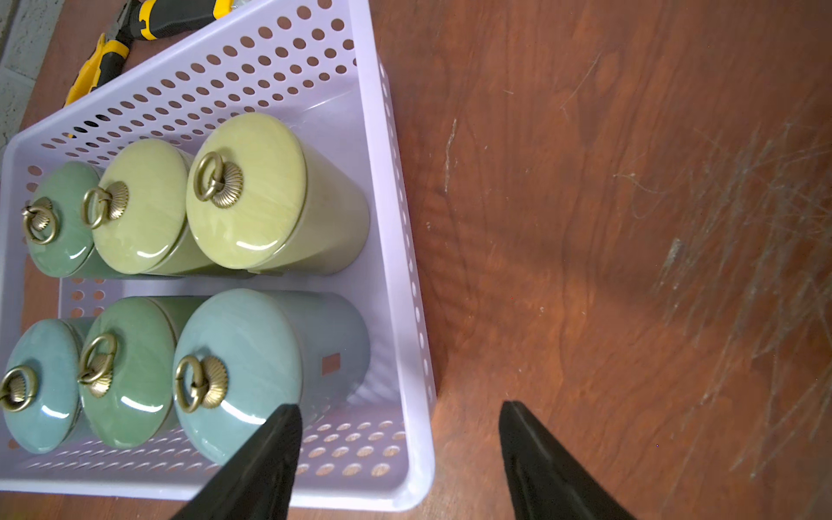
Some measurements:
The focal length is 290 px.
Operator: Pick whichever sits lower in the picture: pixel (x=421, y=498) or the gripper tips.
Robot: Pixel (x=421, y=498)
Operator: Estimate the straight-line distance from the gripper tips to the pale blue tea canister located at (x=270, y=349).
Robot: 0.073 m
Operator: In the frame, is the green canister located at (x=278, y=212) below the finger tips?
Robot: No
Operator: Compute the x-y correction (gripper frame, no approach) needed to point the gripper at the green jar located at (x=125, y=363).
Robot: Left: 0.154 m; down: 0.034 m
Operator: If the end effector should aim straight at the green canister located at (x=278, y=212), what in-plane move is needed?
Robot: Left: 0.062 m; up: 0.042 m
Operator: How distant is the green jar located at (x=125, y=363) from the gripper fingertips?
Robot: 0.167 m
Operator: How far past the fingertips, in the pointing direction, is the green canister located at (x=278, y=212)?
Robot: 0.073 m
